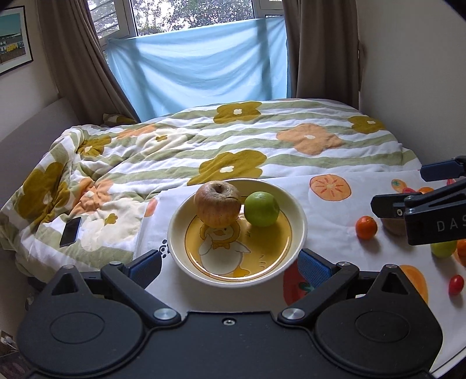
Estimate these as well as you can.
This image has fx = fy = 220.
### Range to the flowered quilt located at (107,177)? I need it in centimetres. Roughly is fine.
89 cm

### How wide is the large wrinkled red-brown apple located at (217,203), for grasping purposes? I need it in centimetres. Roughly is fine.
6 cm

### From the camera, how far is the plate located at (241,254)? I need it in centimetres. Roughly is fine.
30 cm

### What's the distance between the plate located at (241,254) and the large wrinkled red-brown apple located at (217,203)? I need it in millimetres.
80 mm

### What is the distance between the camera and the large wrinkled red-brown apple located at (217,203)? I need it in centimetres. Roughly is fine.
30 cm

